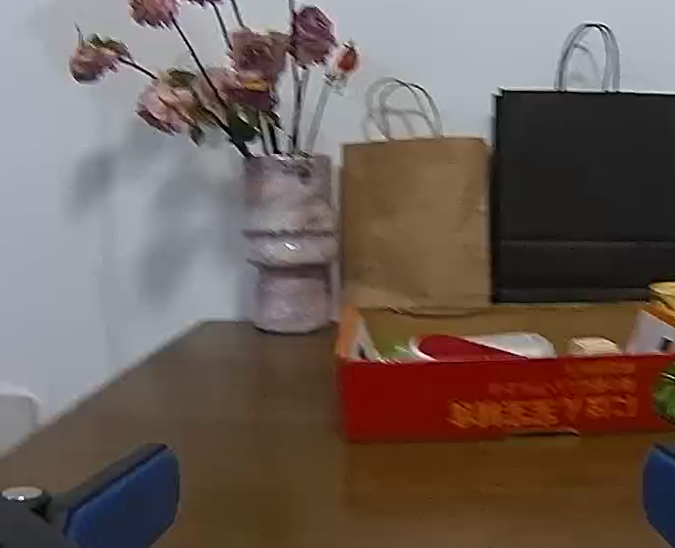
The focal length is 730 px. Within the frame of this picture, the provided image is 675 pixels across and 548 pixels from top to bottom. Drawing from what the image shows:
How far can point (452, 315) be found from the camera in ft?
2.593

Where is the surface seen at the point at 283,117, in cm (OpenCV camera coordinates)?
(-8.2, -23.1, 106.4)

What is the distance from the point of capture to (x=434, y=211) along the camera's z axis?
99.2cm

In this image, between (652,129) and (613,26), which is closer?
(652,129)

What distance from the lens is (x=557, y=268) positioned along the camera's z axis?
3.048ft

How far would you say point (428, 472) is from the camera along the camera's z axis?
1.708ft

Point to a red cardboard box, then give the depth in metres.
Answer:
(530, 395), 0.565 metres

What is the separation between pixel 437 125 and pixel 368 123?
10.2cm

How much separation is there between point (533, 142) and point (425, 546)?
0.643m

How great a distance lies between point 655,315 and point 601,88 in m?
0.415

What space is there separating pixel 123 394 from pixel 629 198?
66.8cm

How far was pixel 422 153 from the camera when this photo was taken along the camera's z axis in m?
0.999

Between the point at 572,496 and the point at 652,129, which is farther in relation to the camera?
the point at 652,129

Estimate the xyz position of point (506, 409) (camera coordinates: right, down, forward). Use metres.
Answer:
(0.135, 0.109, 0.568)

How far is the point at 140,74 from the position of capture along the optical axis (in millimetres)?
1104

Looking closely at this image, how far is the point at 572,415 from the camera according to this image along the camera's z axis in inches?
22.26

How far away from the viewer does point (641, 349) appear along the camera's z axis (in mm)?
755

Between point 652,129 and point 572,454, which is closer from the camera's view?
point 572,454

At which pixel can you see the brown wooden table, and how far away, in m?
(417, 527), 0.441 m
